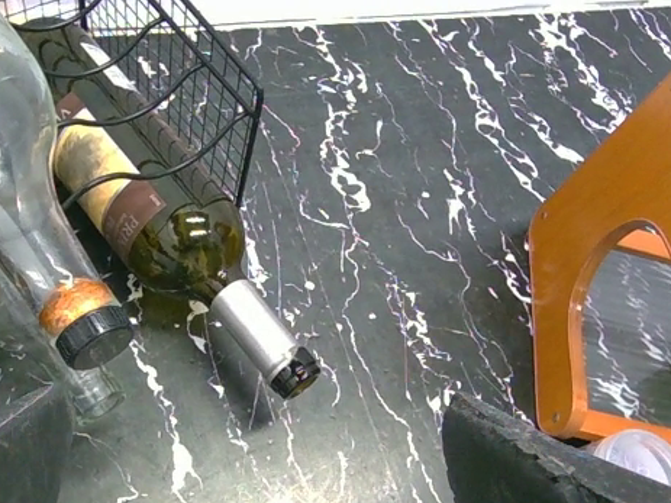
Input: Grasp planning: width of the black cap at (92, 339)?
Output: 2.7cm
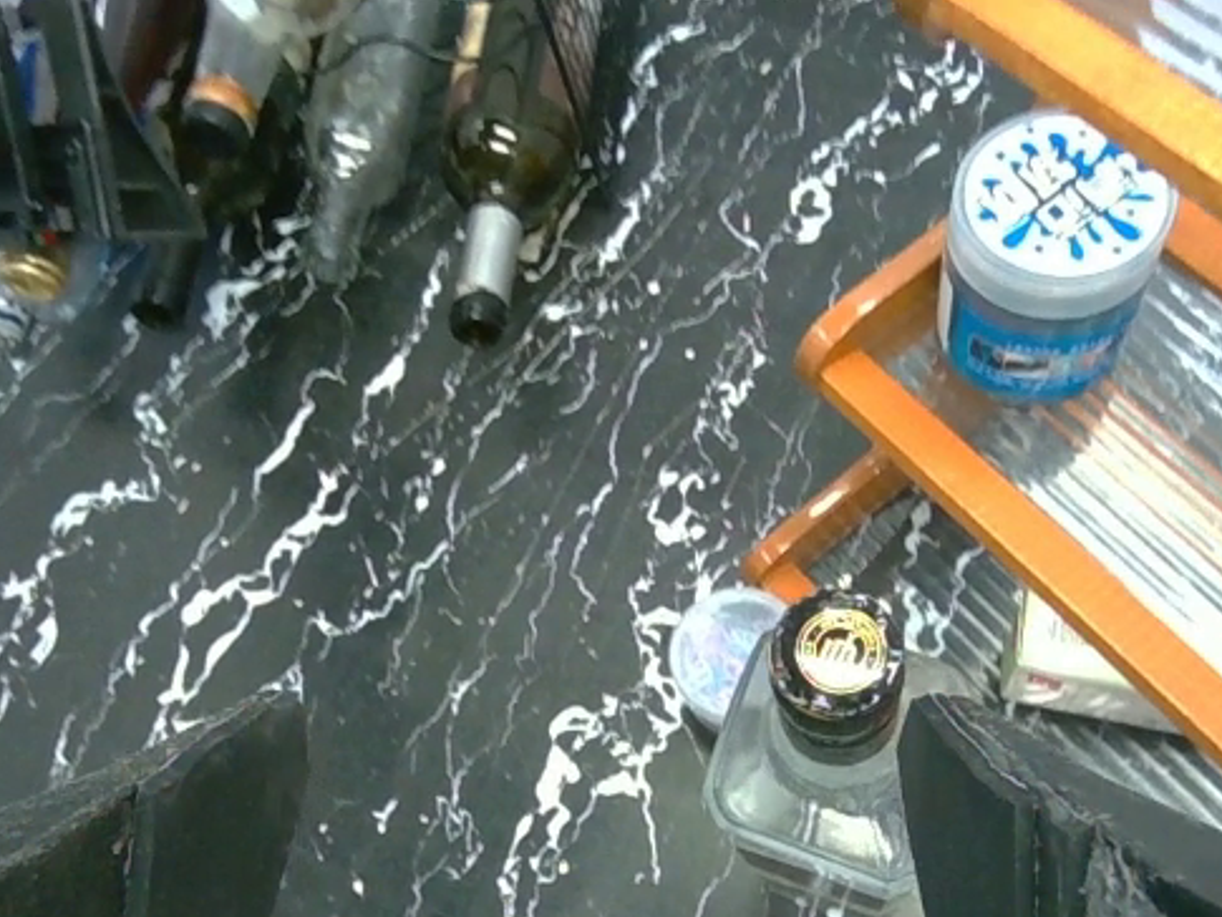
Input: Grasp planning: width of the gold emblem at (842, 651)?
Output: 1.9cm
